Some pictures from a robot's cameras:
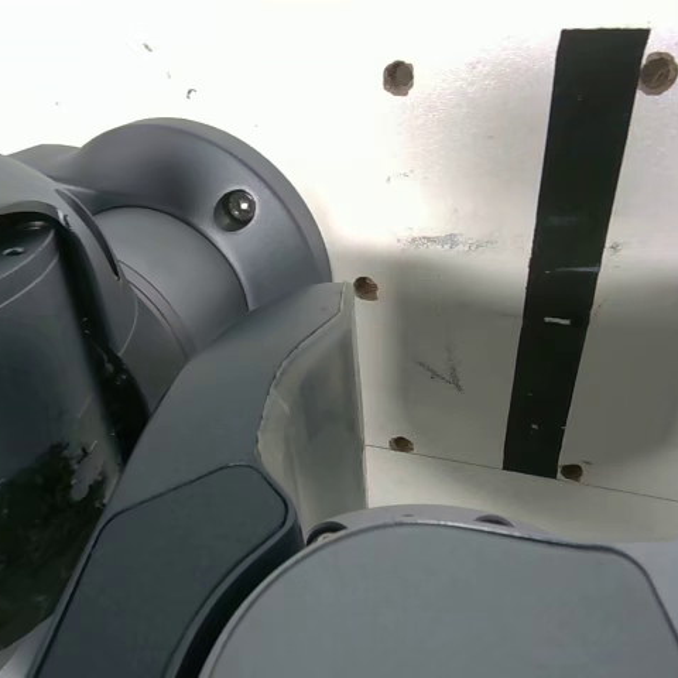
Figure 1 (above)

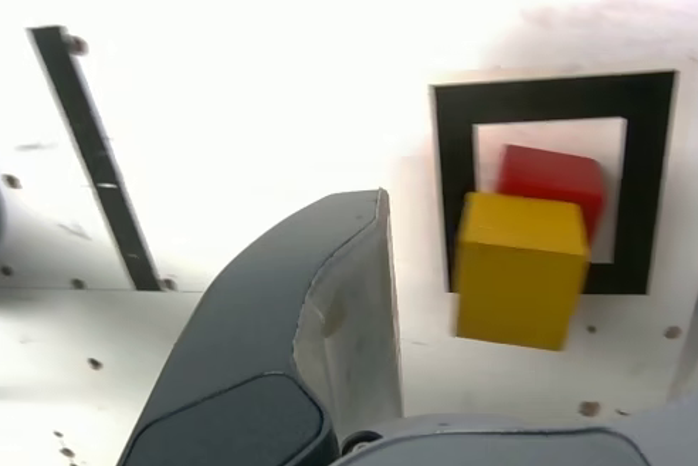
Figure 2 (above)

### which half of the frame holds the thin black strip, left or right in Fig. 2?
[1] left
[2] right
1

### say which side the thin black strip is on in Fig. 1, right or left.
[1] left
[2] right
2

